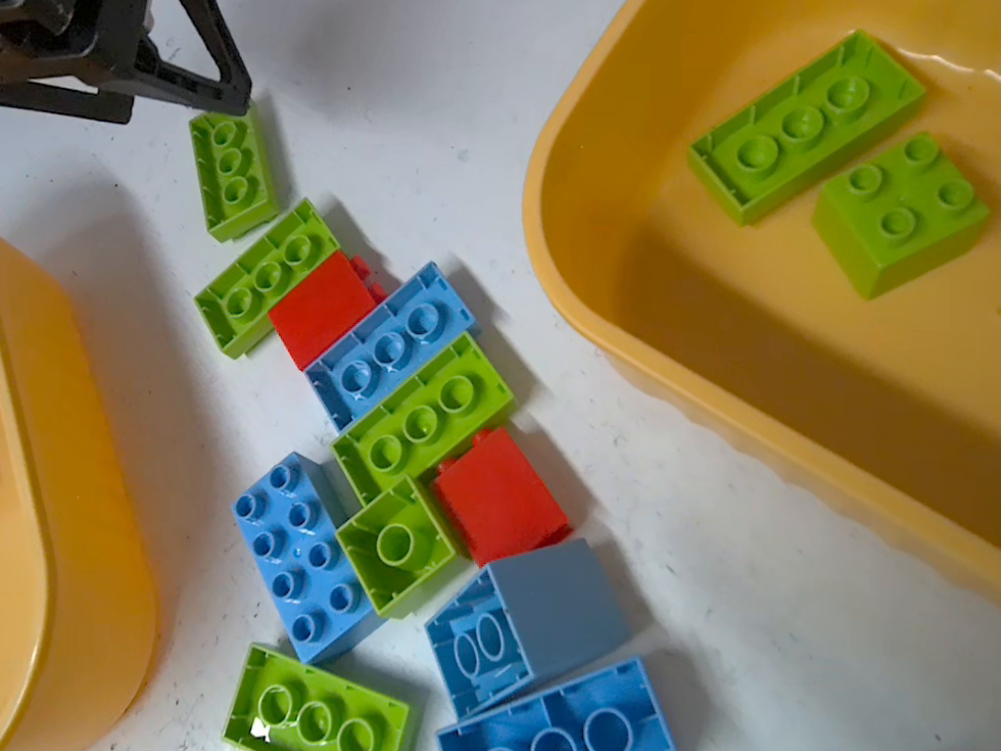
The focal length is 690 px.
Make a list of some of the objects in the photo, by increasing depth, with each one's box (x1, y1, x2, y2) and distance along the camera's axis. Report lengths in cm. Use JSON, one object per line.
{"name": "blue toy brick", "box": [427, 538, 629, 718], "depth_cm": 19.0}
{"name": "green toy brick", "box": [813, 134, 990, 298], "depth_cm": 19.5}
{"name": "green toy brick", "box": [688, 31, 925, 226], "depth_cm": 22.3}
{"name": "red toy brick", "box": [432, 429, 572, 565], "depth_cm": 22.5}
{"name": "green toy brick", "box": [338, 478, 466, 618], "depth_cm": 23.2}
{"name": "blue toy brick", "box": [233, 453, 382, 664], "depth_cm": 23.7}
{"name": "green toy brick", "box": [333, 334, 515, 504], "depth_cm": 24.2}
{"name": "blue toy brick", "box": [305, 263, 474, 432], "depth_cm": 26.0}
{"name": "red toy brick", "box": [269, 253, 383, 370], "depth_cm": 26.8}
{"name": "green toy brick", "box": [195, 200, 339, 358], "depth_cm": 29.2}

